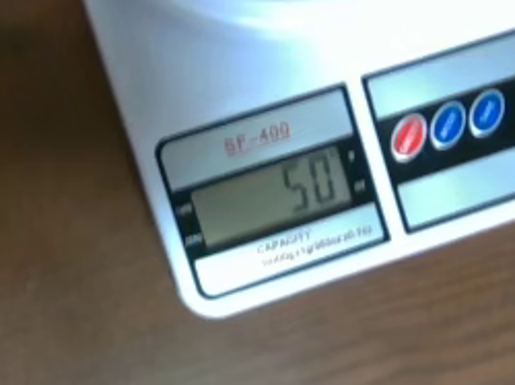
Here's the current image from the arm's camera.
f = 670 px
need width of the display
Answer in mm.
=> Around 20 millimetres, I'd say.
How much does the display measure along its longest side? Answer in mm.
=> About 52 millimetres, I think.
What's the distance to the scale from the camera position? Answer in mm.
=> I'd say 223 millimetres.
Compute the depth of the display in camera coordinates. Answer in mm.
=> Maybe 222 millimetres.
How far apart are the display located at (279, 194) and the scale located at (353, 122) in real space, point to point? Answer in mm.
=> Looks like 35 millimetres.
